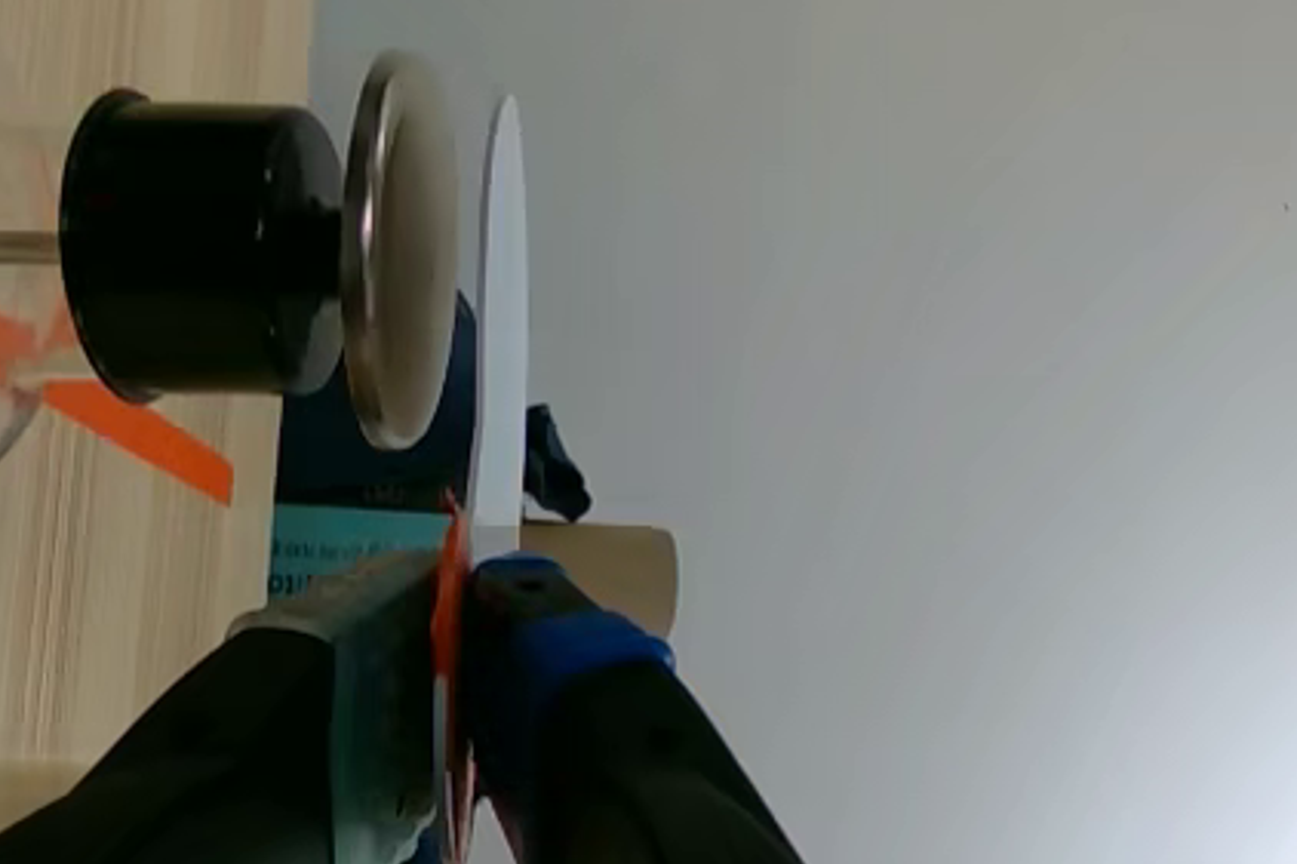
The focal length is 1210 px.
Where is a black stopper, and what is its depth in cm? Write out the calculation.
Position in the image: (201, 207)
Edge pixels: (197, 390), (203, 107)
Span in the image = √((203 - 197)² + (390 - 107)²) = 283 px
Actual span ≈ 3.5 cm
Distance from the camera = focal length · actual span / span in the image = 1210 · 3.5 / 283 = 15.0 cm
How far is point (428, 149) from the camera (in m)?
0.17
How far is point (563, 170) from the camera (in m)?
1.11
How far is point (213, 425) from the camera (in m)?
0.52
